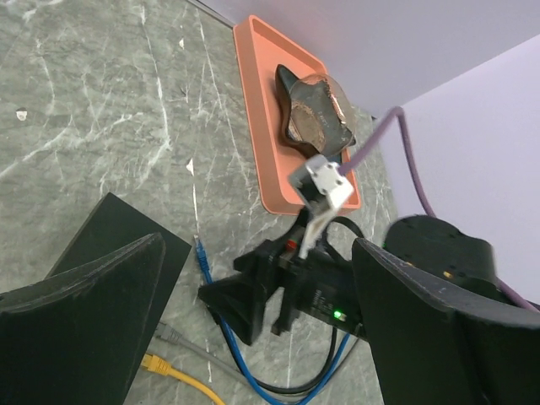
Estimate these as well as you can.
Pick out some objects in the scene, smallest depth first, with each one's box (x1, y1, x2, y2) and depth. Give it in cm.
yellow ethernet cable: [141, 354, 225, 405]; 29.4 cm
orange plastic tray: [233, 15, 361, 214]; 58.7 cm

